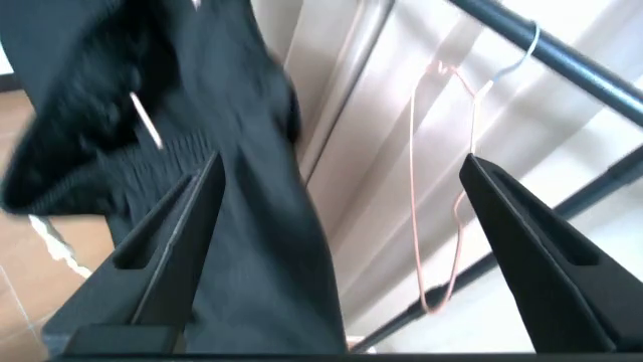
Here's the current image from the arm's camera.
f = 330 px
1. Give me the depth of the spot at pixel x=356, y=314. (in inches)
~49.4 inches.
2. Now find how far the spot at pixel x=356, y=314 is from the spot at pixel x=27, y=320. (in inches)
~43.0 inches.
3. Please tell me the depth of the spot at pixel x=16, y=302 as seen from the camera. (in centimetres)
~101.5 centimetres.
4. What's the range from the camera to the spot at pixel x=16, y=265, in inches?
~42.3 inches.
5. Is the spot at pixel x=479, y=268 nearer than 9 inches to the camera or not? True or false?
False.
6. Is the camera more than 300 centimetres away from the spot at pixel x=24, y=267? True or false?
False.
